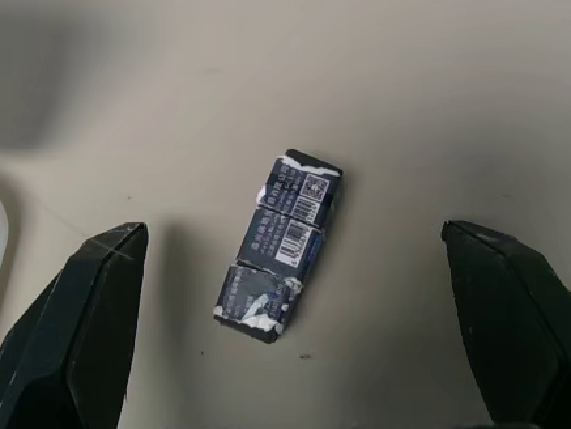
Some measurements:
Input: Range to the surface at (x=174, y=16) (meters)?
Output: It's 0.140 m away.
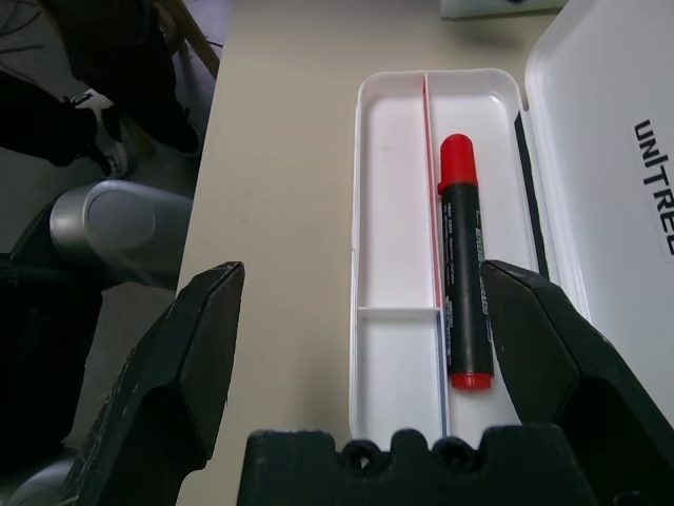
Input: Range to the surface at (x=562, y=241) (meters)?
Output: It's 0.179 m away.
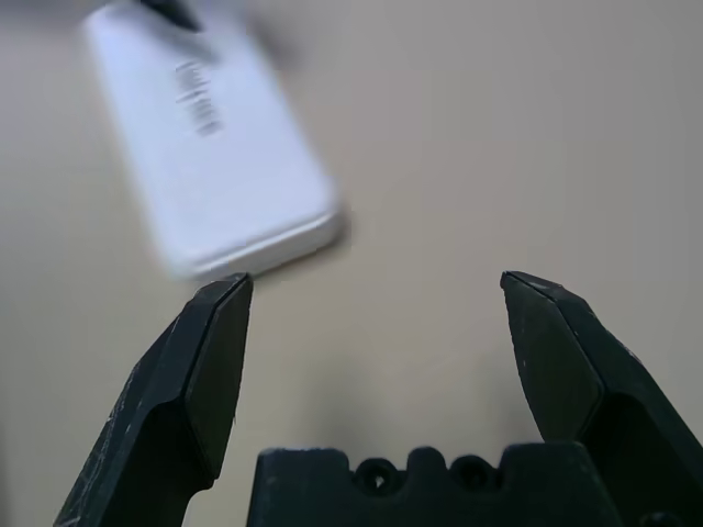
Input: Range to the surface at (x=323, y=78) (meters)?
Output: It's 0.261 m away.
